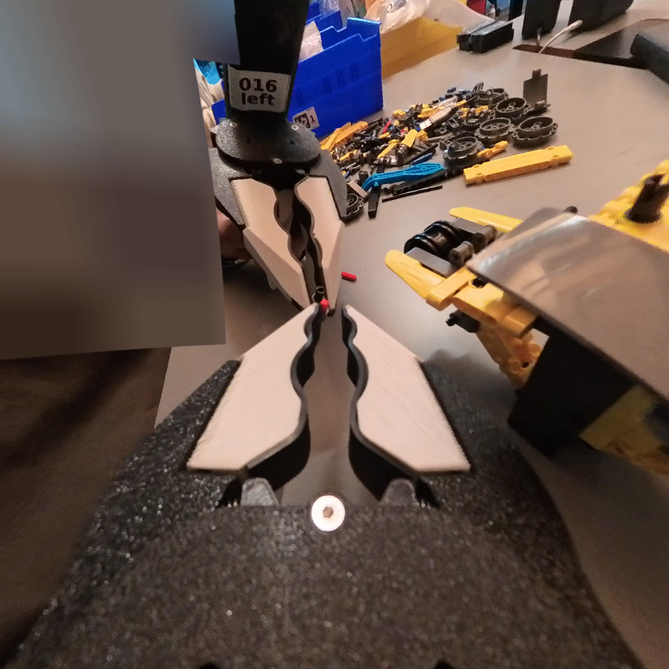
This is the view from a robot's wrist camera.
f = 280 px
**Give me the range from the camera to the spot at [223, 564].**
Approximately 0.045m

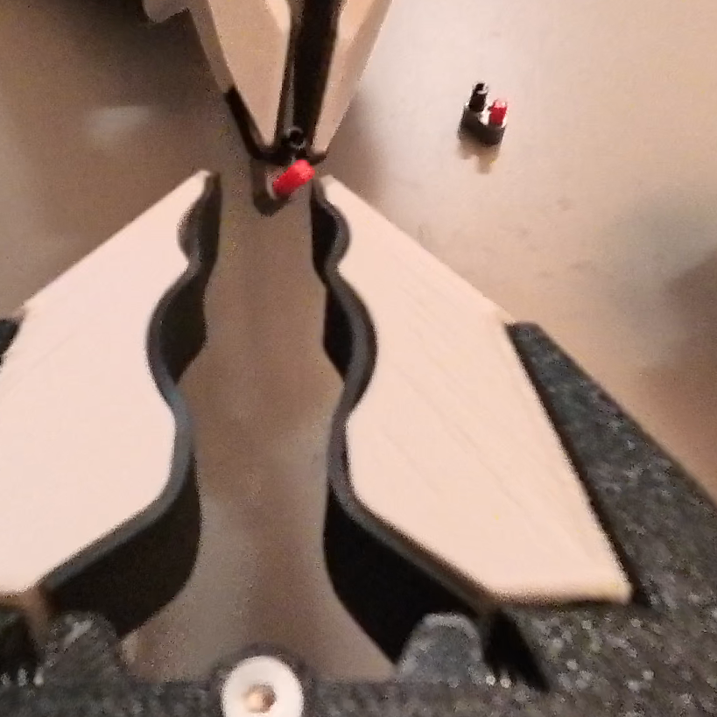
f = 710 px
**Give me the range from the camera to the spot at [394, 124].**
Approximately 0.224m

